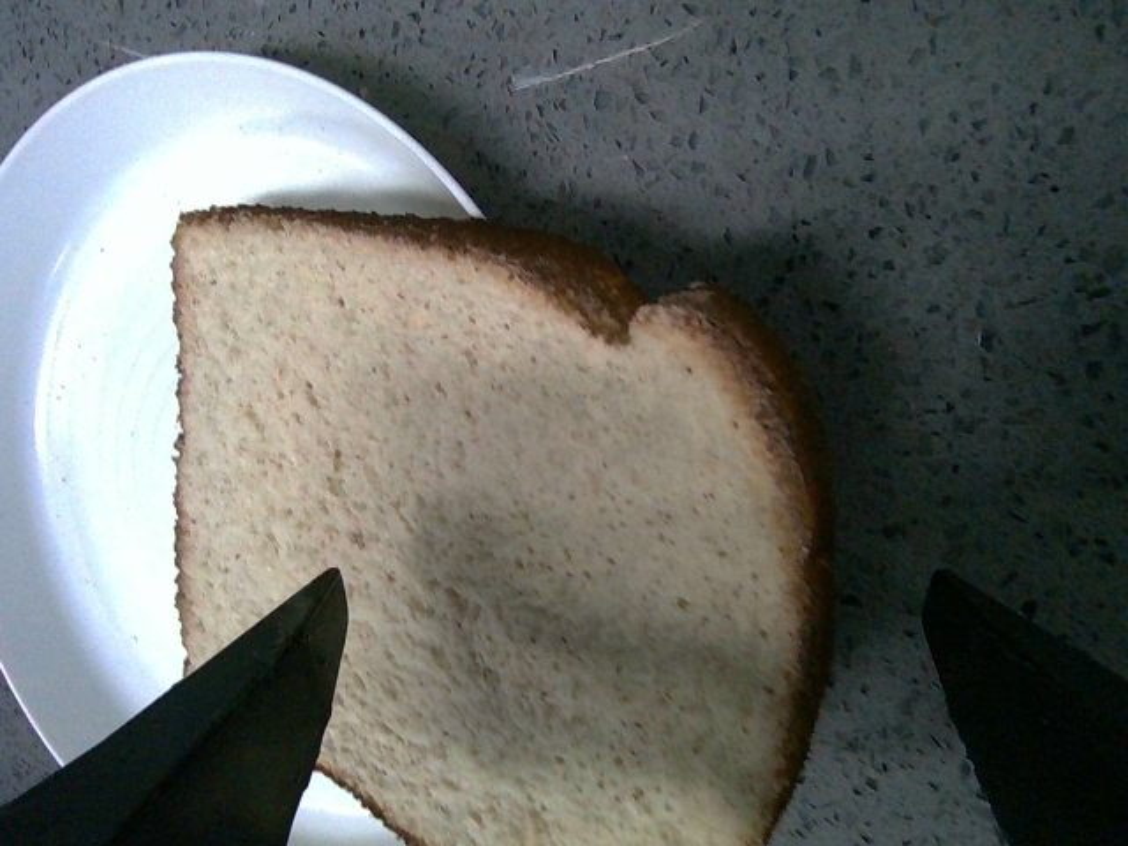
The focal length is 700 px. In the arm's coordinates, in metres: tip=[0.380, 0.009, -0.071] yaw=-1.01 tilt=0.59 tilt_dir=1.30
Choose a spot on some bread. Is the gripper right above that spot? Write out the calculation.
Bread: pixel (557, 474)
Going straight down, the gripper lands at: (620, 588)
Offset right in the image ≈ -0.009 m
Offset up in the image ≈ 0.016 m
Image right, in the arm's axes = (cos(yaw), sin(yaw)) = (cos(-1.01), sin(-1.01)) = (0.532, -0.847)
Image up, in the arm's axes = (-sin(yaw), cos(yaw)) = (0.847, 0.532)
Move = offset right × image right + offset up × image up = -0.009 × (0.532, -0.847) + 0.016 × (0.847, 0.532) = (0.009, 0.016) m
Goal = tip + move = (0.380, 0.009) + (0.009, 0.016) = (0.389, 0.025) m
Distance to move = √(0.009² + 0.016²) = 0.018 m
Lined up (within 0.02 m)? 0.018 < 0.02, so yes
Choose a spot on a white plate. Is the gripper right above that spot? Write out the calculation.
White plate: pixel (166, 136)
Going straight down, the gripper lands at: (620, 588)
Offset right in the image ≈ -0.108 m
Offset up in the image ≈ 0.077 m
Image right, in the arm's axes = (cos(yaw), sin(yaw)) = (cos(-1.01), sin(-1.01)) = (0.532, -0.847)
Image up, in the arm's axes = (-sin(yaw), cos(yaw)) = (0.847, 0.532)
Move = offset right × image right + offset up × image up = -0.108 × (0.532, -0.847) + 0.077 × (0.847, 0.532) = (0.008, 0.132) m
Goal = tip + move = (0.380, 0.009) + (0.008, 0.132) = (0.388, 0.141) m
Distance to move = √(0.008² + 0.132²) = 0.132 m
Lined up (within 0.02 m)? 0.132 ≥ 0.02, so no
